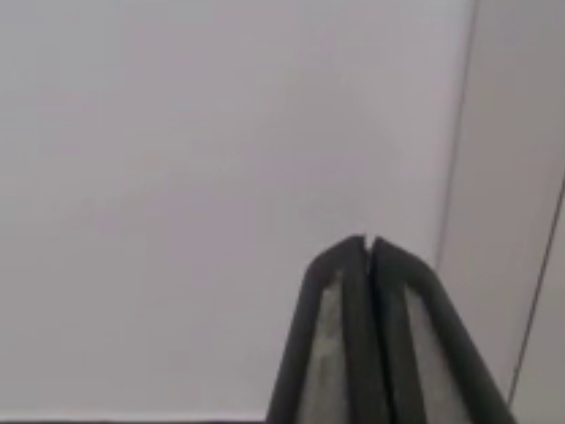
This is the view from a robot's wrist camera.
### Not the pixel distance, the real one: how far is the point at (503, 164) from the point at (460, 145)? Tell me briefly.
About 13.4 centimetres apart.

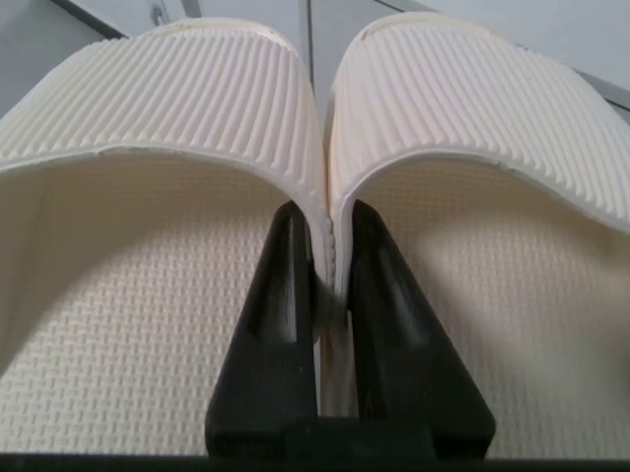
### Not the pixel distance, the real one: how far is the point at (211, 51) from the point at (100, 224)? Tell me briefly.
About 10.5 centimetres apart.

